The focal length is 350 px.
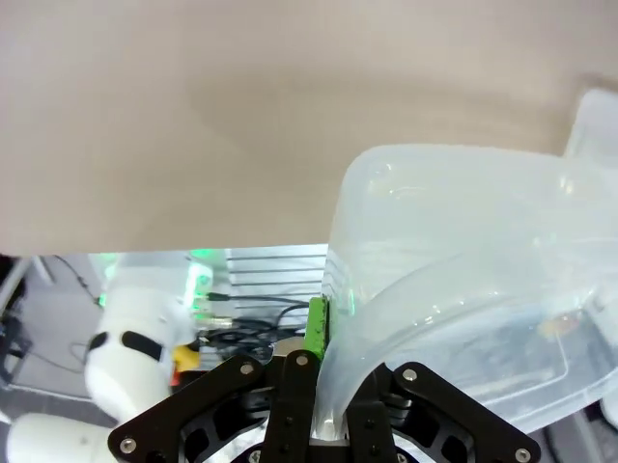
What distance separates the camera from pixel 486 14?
21.9 cm

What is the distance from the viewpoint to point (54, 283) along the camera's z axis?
152.9 centimetres

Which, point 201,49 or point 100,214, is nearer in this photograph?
point 201,49

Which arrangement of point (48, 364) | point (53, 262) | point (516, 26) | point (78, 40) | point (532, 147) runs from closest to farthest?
point (78, 40) → point (516, 26) → point (532, 147) → point (53, 262) → point (48, 364)

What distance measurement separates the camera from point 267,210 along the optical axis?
32.5cm

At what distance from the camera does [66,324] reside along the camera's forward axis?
5.711 feet

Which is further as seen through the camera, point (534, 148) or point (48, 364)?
point (48, 364)

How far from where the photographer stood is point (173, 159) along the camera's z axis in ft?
0.925

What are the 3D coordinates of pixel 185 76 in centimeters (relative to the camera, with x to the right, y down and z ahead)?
(-9.5, -12.3, 23.9)

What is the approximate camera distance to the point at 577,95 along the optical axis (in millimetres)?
263

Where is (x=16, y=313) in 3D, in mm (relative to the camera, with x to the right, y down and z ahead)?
(-1571, 417, 1375)

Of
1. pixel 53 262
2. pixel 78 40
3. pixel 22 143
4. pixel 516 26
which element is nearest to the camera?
pixel 78 40

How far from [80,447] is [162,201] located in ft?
0.897

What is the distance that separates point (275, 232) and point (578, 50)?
1.192ft

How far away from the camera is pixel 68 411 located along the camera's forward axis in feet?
7.122

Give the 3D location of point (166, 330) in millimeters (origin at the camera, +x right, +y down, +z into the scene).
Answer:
(-188, 124, 425)

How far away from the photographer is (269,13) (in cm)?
21.6

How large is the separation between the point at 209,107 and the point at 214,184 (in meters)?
0.072

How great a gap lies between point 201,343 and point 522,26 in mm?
709

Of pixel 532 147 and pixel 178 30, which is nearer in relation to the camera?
pixel 178 30

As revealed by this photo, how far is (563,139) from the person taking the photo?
0.295 metres

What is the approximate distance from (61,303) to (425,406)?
7.014ft

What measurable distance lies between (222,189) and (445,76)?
21.7cm
